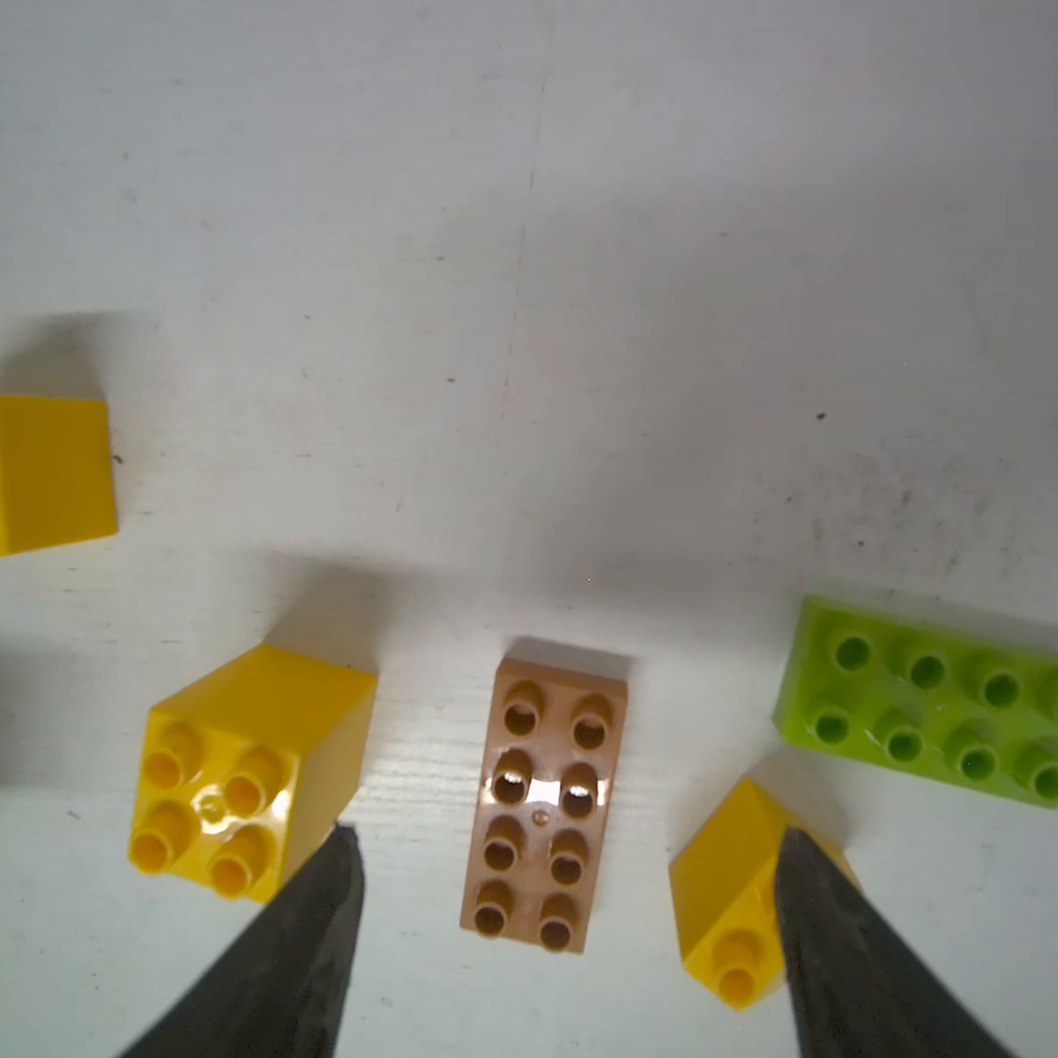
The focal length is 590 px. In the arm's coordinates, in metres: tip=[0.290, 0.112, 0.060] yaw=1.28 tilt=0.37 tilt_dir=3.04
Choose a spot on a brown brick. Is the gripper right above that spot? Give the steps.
Brown brick: pixel (545, 798)
Going straight down, the gripper lands at: (573, 737)
Offset right in the picture ≈ -0.007 m
Offset up in the picture ≈ -0.017 m
Picture right, in the arm's axes = (cos(yaw), sin(yaw)) = (cos(1.28), sin(1.28)) = (0.287, 0.958)
Picture up, in the arm's axes = (-sin(yaw), cos(yaw)) = (-0.958, 0.287)
Move = offset right × picture right + offset up × picture up = -0.007 × (0.287, 0.958) + (-0.017) × (-0.958, 0.287) = (0.014, -0.012) m
Goal = tip + move = (0.290, 0.112) + (0.014, -0.012) = (0.304, 0.100) m
Length of the move = √(0.014² + (-0.012)²) = 0.018 m
Lined up (within 0.02 m)? 0.018 < 0.02, so yes
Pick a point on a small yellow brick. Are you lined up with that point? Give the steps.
Small yellow brick: pixel (726, 887)
Going straight down, the gripper lands at: (573, 737)
Offset right in the picture ≈ 0.035 m
Offset up in the picture ≈ -0.027 m
Picture right, in the arm's axes = (cos(yaw), sin(yaw)) = (cos(1.28), sin(1.28)) = (0.287, 0.958)
Picture up, in the arm's axes = (-sin(yaw), cos(yaw)) = (-0.958, 0.287)
Move = offset right × picture right + offset up × picture up = 0.035 × (0.287, 0.958) + (-0.027) × (-0.958, 0.287) = (0.036, 0.026) m
Goal = tip + move = (0.290, 0.112) + (0.036, 0.026) = (0.326, 0.138) m
Length of the move = √(0.036² + 0.026²) = 0.044 m
Lined up (within 0.02 m)? 0.044 ≥ 0.02, so no
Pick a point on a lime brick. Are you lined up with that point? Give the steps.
Lime brick: pixel (942, 700)
Going straight down, the gripper lands at: (573, 737)
Offset right in the picture ≈ 0.085 m
Offset up in the picture ≈ 0.010 m
Picture right, in the arm's axes = (cos(yaw), sin(yaw)) = (cos(1.28), sin(1.28)) = (0.287, 0.958)
Picture up, in the arm's axes = (-sin(yaw), cos(yaw)) = (-0.958, 0.287)
Move = offset right × picture right + offset up × picture up = 0.085 × (0.287, 0.958) + 0.010 × (-0.958, 0.287) = (0.015, 0.084) m
Goal = tip + move = (0.290, 0.112) + (0.015, 0.084) = (0.305, 0.196) m
Length of the move = √(0.015² + 0.084²) = 0.085 m
Lined up (within 0.02 m)? 0.085 ≥ 0.02, so no
